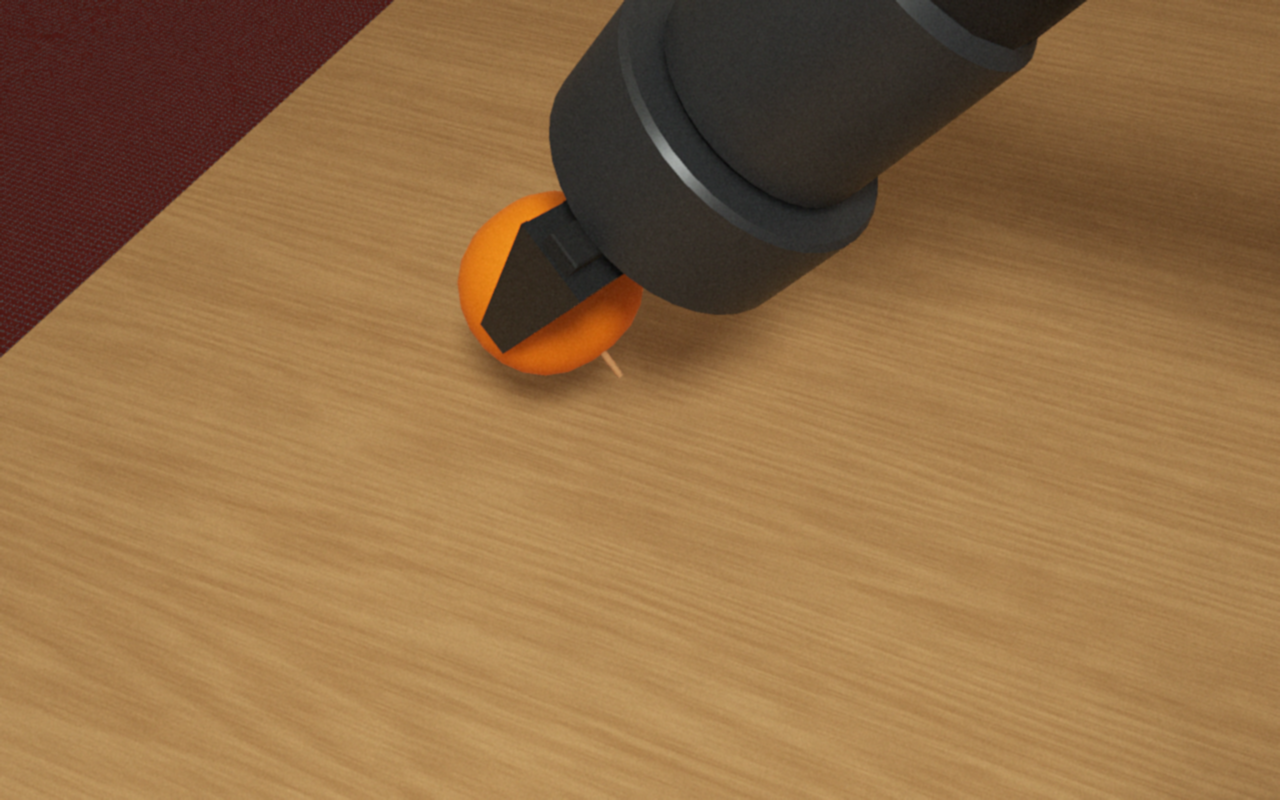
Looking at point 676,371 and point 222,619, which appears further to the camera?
point 676,371

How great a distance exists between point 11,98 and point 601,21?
1.726 metres

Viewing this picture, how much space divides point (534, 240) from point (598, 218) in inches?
0.69

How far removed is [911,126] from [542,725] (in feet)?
0.713

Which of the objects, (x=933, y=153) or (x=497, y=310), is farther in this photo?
(x=933, y=153)

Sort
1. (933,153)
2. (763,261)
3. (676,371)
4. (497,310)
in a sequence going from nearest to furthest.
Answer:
1. (763,261)
2. (497,310)
3. (676,371)
4. (933,153)

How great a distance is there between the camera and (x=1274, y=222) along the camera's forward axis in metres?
0.471

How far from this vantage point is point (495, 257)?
27.5 centimetres

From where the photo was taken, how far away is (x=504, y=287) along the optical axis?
9.86 inches

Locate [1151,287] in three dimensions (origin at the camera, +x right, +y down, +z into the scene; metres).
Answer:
(0.251, -0.055, 0.437)

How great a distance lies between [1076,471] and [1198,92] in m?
0.328

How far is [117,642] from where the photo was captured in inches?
12.19

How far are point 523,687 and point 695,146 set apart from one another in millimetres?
193

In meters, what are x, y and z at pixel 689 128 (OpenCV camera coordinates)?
(0.011, -0.061, 0.202)

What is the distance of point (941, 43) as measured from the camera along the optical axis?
0.540ft

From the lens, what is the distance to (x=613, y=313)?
0.931 feet

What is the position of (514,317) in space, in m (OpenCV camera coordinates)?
(-0.036, -0.024, 0.257)

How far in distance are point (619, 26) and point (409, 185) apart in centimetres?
29.3

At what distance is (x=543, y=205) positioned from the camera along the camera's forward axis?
280mm

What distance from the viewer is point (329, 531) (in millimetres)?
339

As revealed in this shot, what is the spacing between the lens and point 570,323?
0.908ft

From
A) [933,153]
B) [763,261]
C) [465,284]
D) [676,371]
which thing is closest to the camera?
[763,261]
